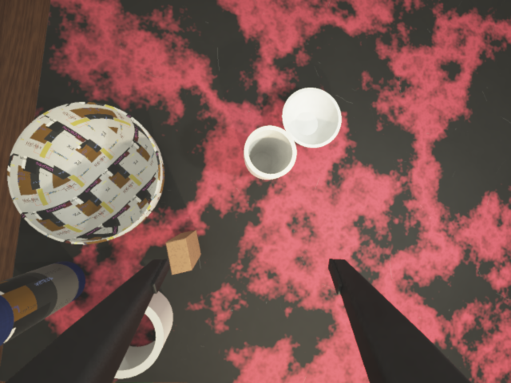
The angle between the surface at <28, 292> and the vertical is 0 deg.
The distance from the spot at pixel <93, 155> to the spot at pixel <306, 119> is 32.3 cm.
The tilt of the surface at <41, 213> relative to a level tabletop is 79 deg.
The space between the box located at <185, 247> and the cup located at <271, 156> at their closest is 11.0 cm.
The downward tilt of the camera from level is 83 deg.
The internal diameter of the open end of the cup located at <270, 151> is 5.4 cm.
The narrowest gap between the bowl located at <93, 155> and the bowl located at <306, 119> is 17.4 cm.
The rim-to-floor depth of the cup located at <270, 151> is 8.0 cm.
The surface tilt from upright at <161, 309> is 0 deg.
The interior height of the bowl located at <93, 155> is 6.6 cm.
